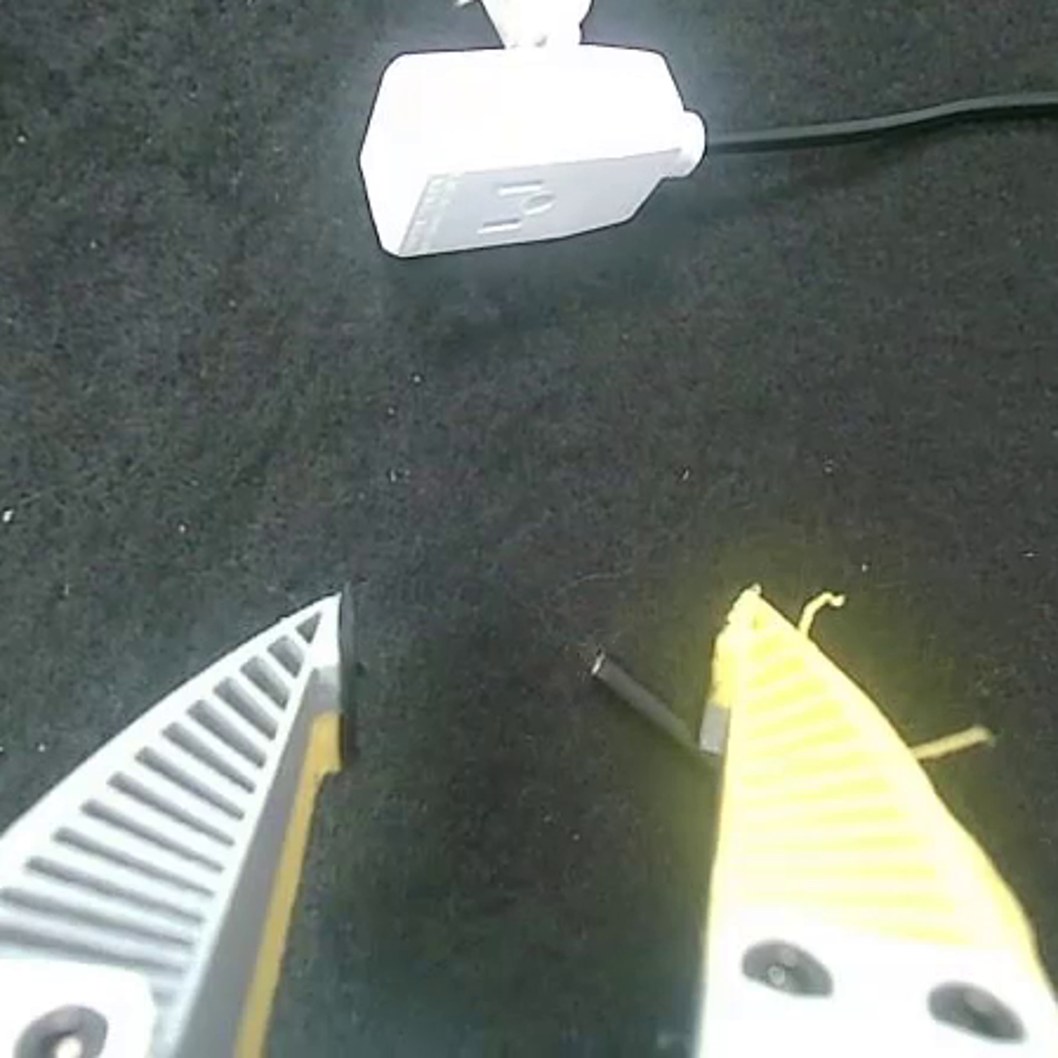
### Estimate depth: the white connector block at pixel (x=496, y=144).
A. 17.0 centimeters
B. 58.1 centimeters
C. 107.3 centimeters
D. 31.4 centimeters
A.

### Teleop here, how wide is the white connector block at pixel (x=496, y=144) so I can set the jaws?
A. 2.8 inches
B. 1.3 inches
B.

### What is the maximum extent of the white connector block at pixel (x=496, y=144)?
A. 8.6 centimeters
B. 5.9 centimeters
B.

